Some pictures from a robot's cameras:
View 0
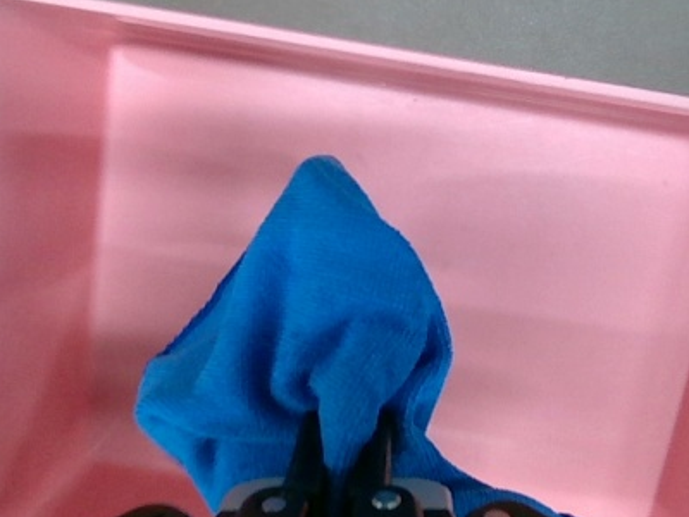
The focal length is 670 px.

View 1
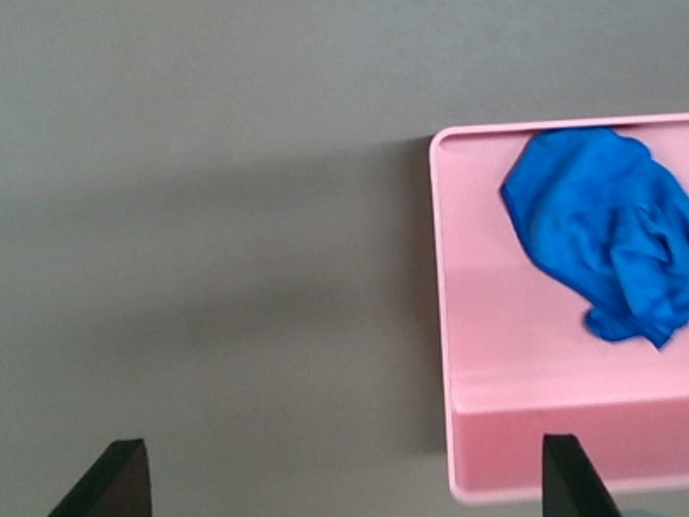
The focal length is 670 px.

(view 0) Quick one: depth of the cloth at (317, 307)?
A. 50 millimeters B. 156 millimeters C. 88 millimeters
B.
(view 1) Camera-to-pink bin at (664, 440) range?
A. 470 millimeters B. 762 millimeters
A.
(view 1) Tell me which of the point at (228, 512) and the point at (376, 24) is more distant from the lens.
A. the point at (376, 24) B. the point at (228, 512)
B.
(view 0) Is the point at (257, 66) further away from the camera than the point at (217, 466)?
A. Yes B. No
A.
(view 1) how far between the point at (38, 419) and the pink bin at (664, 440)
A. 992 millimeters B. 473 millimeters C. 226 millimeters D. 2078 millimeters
B.
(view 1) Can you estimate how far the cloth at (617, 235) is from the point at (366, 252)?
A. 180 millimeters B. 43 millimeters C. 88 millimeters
A.
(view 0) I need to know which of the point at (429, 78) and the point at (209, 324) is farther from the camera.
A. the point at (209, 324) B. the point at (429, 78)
B.
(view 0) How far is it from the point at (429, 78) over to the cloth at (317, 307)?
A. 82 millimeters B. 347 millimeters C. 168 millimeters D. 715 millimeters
C.
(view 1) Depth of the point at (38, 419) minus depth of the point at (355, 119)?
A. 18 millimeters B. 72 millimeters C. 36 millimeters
B.
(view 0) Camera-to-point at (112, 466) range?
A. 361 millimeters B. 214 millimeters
A.
